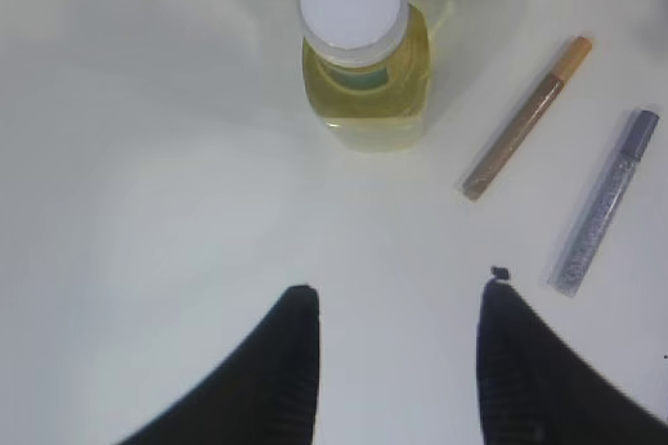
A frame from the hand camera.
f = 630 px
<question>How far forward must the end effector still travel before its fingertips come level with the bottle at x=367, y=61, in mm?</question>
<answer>~134 mm</answer>
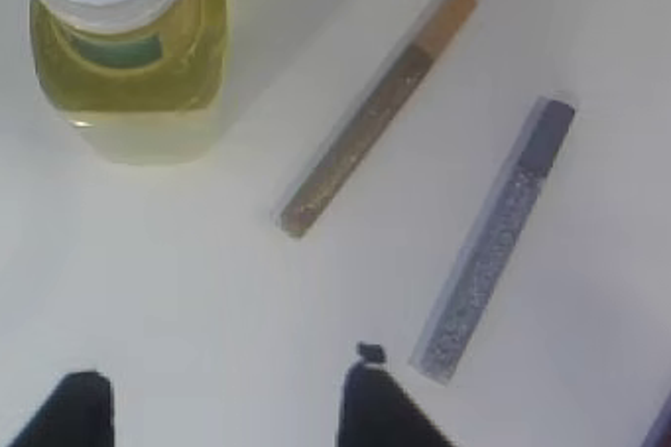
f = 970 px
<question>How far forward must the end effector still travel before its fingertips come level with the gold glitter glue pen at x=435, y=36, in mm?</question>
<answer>~315 mm</answer>
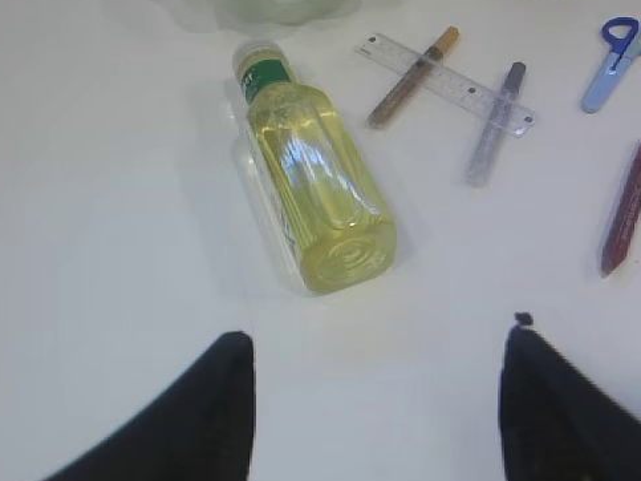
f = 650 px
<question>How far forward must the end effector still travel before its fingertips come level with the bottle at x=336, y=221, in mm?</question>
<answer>~239 mm</answer>
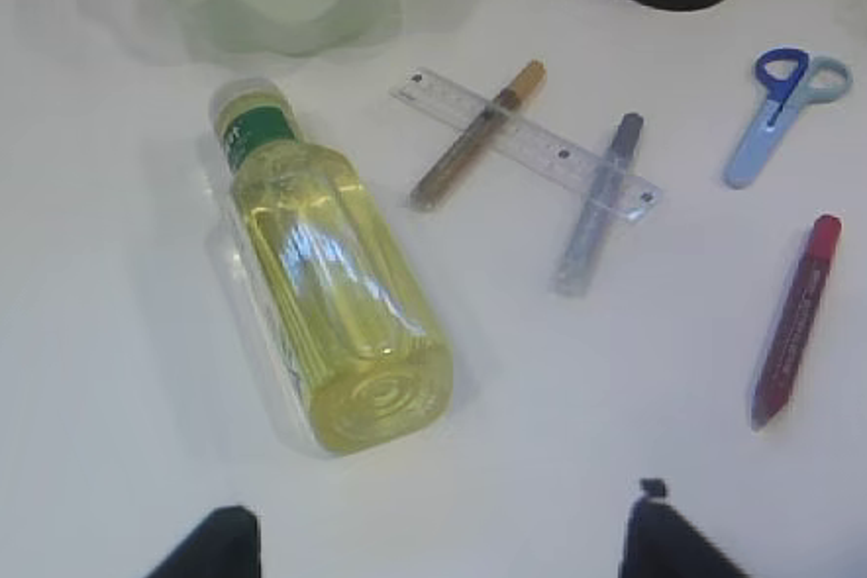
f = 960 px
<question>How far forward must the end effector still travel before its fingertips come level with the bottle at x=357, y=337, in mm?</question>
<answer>~241 mm</answer>
